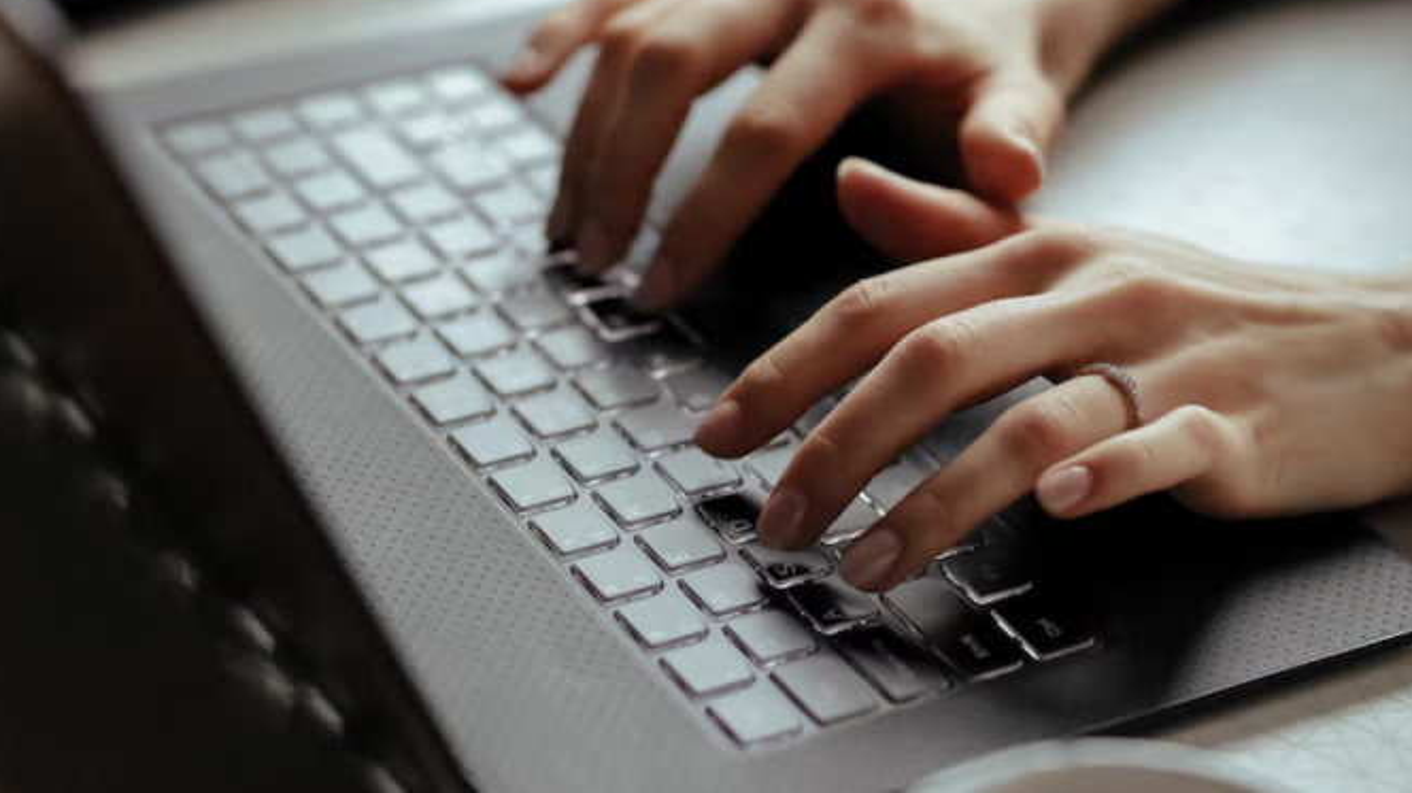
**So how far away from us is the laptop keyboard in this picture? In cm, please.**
Around 56.7 centimeters.

